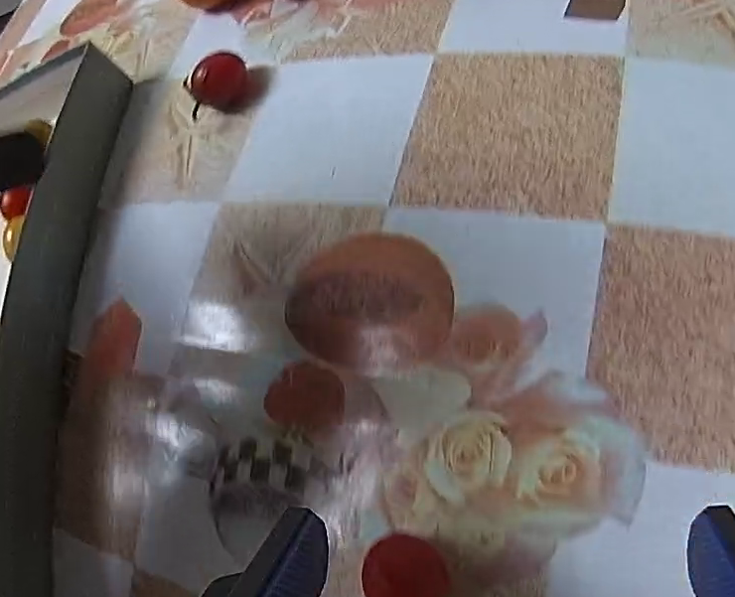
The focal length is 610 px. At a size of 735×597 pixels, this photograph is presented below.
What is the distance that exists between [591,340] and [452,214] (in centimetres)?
5.6

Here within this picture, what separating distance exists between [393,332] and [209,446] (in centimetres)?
6.9

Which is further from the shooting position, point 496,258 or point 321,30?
point 321,30

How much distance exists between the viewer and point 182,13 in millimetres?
282

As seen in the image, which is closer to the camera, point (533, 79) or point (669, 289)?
point (669, 289)

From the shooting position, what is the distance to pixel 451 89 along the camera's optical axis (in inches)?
7.77

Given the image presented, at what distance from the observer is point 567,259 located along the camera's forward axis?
161 millimetres

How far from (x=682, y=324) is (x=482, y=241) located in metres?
0.061

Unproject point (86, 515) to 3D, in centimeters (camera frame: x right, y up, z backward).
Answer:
(-10.6, -7.4, -19.7)

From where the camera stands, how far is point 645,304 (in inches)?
5.85

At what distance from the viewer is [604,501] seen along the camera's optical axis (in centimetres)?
13.6

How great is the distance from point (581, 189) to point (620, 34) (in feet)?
0.214

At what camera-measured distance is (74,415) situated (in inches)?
8.42

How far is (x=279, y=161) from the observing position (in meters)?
0.214

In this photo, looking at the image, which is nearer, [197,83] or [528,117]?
[528,117]

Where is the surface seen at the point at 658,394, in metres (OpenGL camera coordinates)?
(0.072, -0.024, -0.139)

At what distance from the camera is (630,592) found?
125 mm

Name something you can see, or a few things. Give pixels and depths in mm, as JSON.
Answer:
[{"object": "red cherry tomato", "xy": [406, 575], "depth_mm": 134}]
